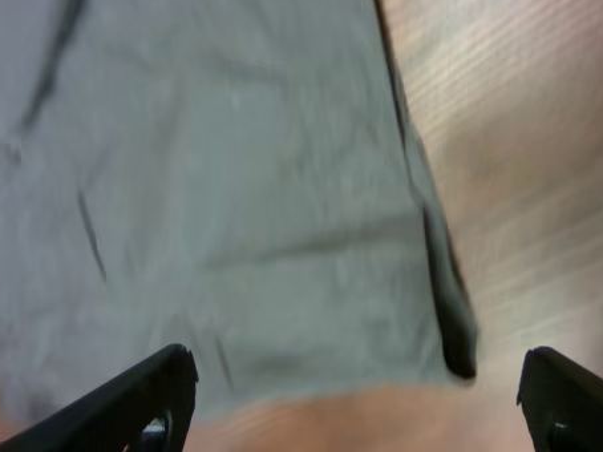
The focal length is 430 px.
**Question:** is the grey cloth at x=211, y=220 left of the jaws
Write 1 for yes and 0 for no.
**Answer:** 1

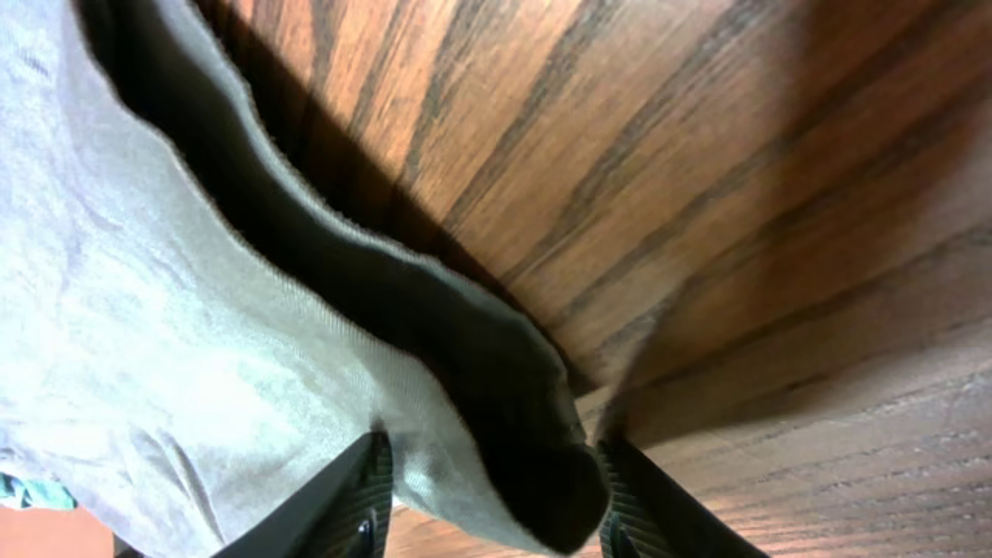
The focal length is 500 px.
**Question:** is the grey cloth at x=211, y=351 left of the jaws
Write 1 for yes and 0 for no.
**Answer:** 1

